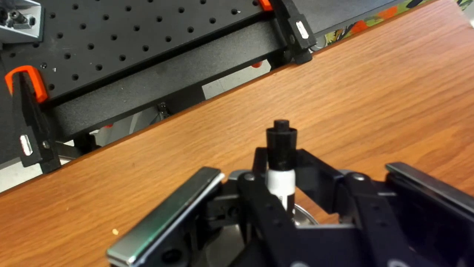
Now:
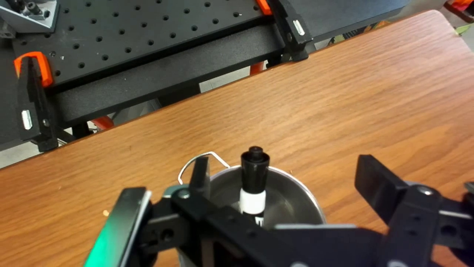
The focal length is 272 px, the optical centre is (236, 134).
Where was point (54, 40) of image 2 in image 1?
[43, 50]
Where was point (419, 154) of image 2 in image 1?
[424, 159]
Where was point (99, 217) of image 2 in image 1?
[109, 235]
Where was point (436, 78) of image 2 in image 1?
[446, 76]
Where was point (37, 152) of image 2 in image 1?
[41, 172]
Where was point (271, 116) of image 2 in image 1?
hidden
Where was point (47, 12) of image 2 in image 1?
[32, 18]
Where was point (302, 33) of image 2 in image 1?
[305, 36]
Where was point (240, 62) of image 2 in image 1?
[241, 63]
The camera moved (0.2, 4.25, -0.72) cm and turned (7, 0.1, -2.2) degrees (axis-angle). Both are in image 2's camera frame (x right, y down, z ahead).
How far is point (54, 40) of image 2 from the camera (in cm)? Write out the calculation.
In image 1: (43, 50)
Lens distortion: small
Corrected for the turn = (43, 50) rotated by (-7, -0.1, 2.2) degrees = (51, 78)
Disparity in y = 78 - 40 = 38 px
Pixels from centre = 78 - 134 = -56 px
Depth = (focal length * move down - pixels from centre * move ahead) / disparity = (272 * 4.25 - (-56) * (-0.72)) / 38 = (1156 - 40.32) / 38 = 1115.68 / 38 = 29.4 cm
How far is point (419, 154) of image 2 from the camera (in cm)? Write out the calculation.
In image 1: (424, 159)
Lens distortion: small
Corrected for the turn = (424, 159) rotated by (-7, -0.1, 2.2) degrees = (425, 200)
Disparity in y = 200 - 154 = 46 px
Pixels from centre = 200 - 134 = 66 px
Depth = (focal length * move down - pixels from centre * move ahead) / disparity = (272 * 4.25 - 66 * (-0.72)) / 46 = (1156 - (-47.52)) / 46 = 1203.52 / 46 = 26.2 cm
